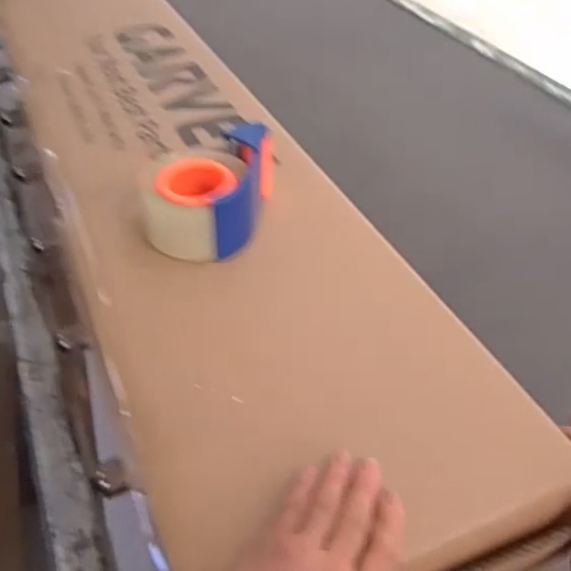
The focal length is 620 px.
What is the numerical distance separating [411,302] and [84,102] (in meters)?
0.506

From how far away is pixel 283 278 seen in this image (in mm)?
578

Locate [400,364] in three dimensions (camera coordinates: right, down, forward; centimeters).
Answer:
(9.8, 6.7, 54.8)

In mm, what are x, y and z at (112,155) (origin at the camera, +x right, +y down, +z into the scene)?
(-202, -152, 695)

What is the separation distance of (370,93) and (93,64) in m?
0.483

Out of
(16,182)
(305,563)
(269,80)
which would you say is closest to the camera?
(305,563)

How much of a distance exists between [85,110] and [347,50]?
55.4 centimetres

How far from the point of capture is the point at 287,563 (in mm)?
358

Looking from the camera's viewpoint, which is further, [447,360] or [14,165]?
[14,165]

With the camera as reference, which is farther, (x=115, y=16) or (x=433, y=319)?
(x=115, y=16)

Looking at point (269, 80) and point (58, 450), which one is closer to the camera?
point (58, 450)

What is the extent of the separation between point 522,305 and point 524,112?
1.026 ft

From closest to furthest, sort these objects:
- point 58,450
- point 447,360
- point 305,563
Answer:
point 305,563
point 447,360
point 58,450

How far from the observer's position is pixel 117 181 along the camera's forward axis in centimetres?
66.6

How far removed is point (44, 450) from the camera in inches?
24.86

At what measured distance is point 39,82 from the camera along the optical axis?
816mm

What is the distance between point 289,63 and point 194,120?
17.86 inches

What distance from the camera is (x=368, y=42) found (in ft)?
3.632

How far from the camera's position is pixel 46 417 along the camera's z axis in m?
0.662

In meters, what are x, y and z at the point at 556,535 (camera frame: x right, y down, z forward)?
(0.178, 0.164, 0.436)

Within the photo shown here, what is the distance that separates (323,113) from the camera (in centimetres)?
109.2

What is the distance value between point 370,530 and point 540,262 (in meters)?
0.728

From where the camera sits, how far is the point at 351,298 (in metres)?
0.570
